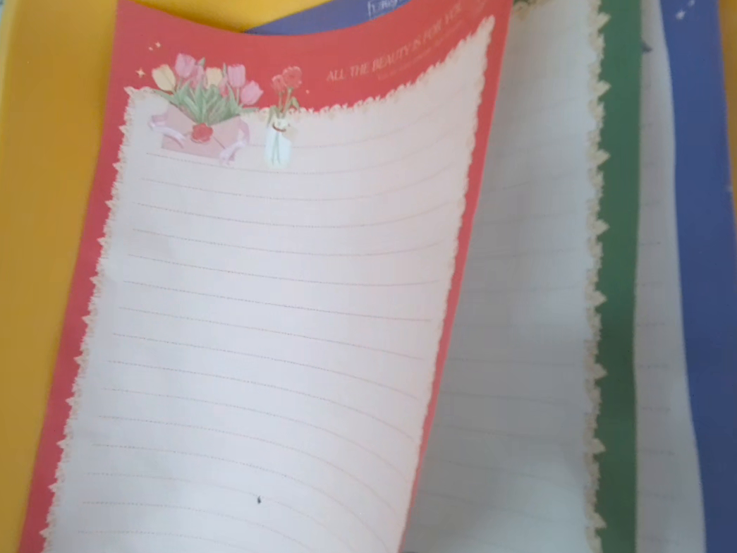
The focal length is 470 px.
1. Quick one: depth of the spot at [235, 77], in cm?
16.7 cm
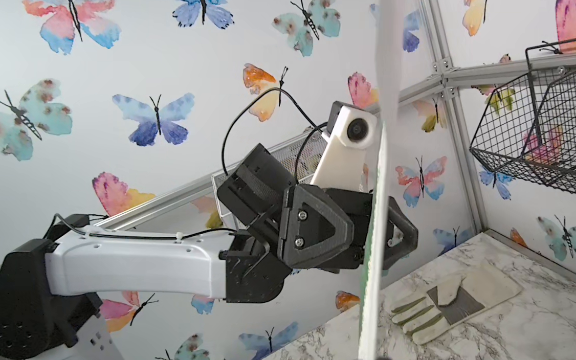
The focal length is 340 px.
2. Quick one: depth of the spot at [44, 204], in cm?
74.5 cm
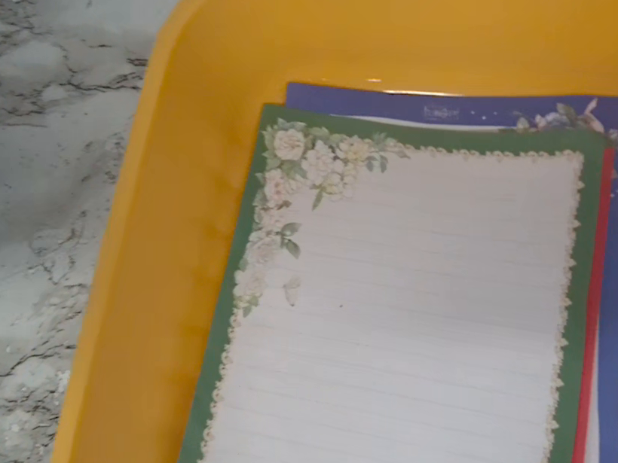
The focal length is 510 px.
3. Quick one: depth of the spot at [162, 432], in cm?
22.4 cm
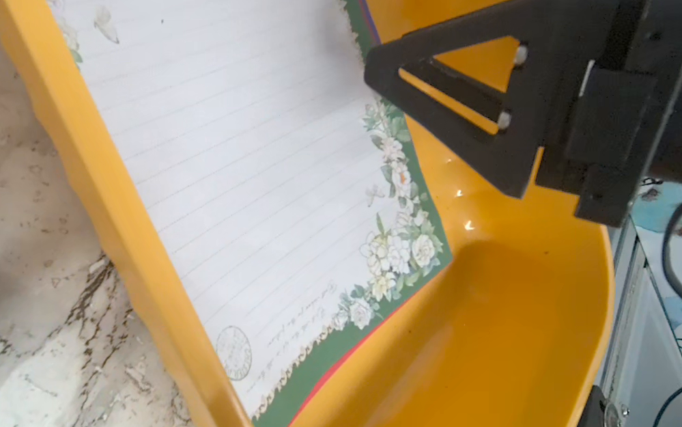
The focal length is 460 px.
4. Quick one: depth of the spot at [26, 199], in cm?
13.4 cm
